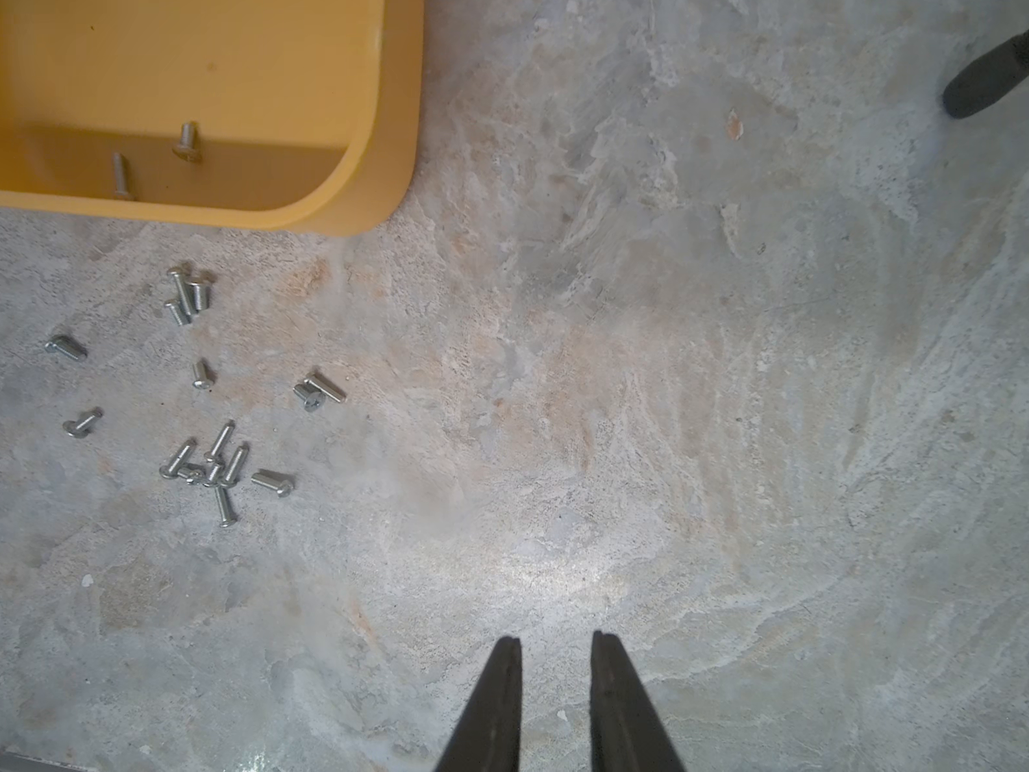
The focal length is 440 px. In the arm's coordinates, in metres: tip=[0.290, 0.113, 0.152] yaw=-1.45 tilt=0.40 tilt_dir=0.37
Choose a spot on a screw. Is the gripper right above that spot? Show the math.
Screw: pixel (74, 426)
Going straight down, the gripper lands at: (586, 485)
Offset right in the picture: about -0.308 m
Offset up in the picture: about 0.024 m
Picture right, in the arm's axes = (cos(yaw), sin(yaw)) = (cos(-1.45), sin(-1.45)) = (0.121, -0.993)
Picture up, in the arm's axes = (-sin(yaw), cos(yaw)) = (0.993, 0.121)
Move = offset right * picture right + offset up * picture up = -0.308 * (0.121, -0.993) + 0.024 * (0.993, 0.121) = (-0.013, 0.309) m
Target = tip + move = (0.290, 0.113) + (-0.013, 0.309) = (0.277, 0.422) m
Distance to move = sqrt((-0.013)^2 + 0.309^2) = 0.309 m
Lined up (within 0.02 m)? 0.309 >= 0.02, so no
